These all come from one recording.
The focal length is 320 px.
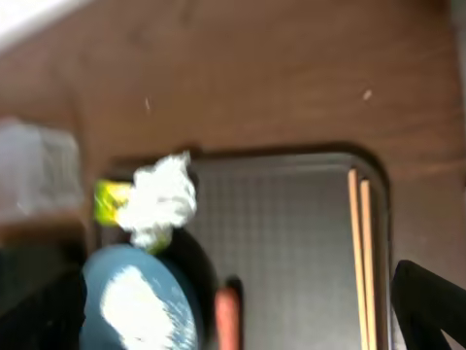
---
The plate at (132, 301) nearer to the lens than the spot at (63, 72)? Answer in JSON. {"value": true}
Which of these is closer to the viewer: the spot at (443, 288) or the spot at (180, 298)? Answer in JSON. {"value": "spot at (443, 288)"}
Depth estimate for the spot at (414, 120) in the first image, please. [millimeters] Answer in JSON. {"value_mm": 302}
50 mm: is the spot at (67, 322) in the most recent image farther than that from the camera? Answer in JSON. {"value": true}
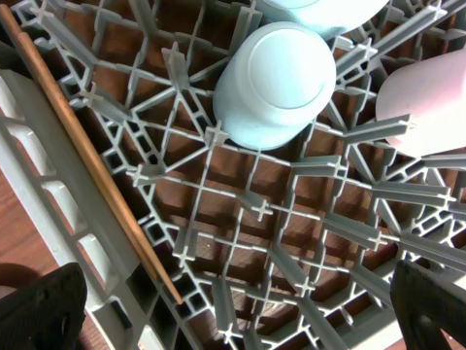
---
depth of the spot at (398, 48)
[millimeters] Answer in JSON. {"value_mm": 276}
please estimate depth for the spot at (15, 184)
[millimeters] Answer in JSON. {"value_mm": 165}
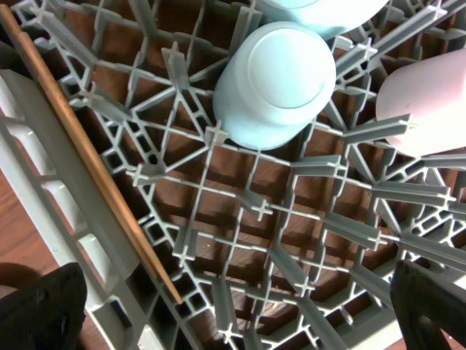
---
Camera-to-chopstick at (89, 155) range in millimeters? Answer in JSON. {"value_mm": 239}
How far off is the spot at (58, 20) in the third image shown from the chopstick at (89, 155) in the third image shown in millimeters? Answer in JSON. {"value_mm": 94}
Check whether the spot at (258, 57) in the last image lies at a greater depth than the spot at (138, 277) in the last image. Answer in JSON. {"value": false}
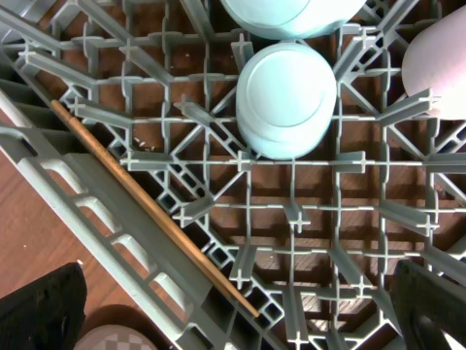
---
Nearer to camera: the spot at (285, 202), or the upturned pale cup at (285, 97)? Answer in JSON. {"value": "upturned pale cup at (285, 97)"}
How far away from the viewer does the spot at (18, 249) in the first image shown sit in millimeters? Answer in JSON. {"value_mm": 574}
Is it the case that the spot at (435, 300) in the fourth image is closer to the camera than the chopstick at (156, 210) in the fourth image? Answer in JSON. {"value": true}
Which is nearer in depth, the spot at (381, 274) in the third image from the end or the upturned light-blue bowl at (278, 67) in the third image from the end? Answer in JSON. {"value": "upturned light-blue bowl at (278, 67) in the third image from the end"}
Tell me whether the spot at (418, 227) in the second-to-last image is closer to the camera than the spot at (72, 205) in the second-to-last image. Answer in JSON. {"value": false}
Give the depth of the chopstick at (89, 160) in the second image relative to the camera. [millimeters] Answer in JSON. {"value_mm": 240}
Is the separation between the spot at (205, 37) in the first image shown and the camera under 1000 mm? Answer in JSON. {"value": true}
